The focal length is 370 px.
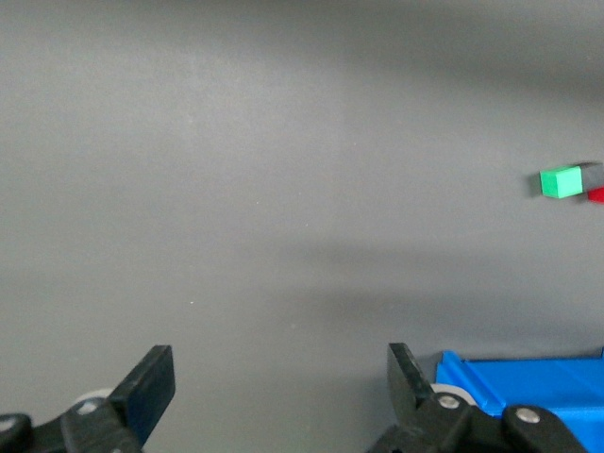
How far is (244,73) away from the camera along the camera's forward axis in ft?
1.654

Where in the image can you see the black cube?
(591,176)

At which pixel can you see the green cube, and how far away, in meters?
[562, 182], 0.510 meters

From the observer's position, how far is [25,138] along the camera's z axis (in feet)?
1.665

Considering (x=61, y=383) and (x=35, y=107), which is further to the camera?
(x=61, y=383)

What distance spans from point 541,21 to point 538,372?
0.511 meters

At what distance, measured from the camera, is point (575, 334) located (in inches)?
23.45

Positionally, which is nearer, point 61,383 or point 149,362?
point 149,362

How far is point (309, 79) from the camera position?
0.509 meters

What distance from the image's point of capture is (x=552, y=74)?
521 millimetres

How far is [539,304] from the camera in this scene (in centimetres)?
58.3

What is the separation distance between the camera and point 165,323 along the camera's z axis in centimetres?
56.4

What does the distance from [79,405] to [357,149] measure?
0.477m

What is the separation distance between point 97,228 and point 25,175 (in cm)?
12.2

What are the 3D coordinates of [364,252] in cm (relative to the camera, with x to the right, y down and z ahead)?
(9.1, 3.3, 55.6)

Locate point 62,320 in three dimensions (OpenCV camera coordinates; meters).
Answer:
(-0.372, 0.138, 0.556)

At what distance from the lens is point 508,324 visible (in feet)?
1.927

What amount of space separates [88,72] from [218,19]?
0.192m

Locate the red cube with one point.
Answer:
(596, 196)
